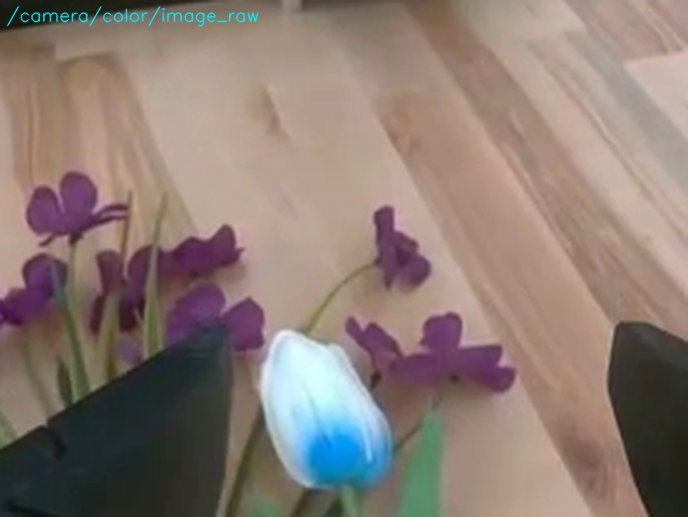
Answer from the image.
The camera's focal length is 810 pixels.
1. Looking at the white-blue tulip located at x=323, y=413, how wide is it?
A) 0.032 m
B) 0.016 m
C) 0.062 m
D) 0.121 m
A
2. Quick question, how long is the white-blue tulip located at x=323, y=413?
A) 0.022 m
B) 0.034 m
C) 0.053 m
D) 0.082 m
C
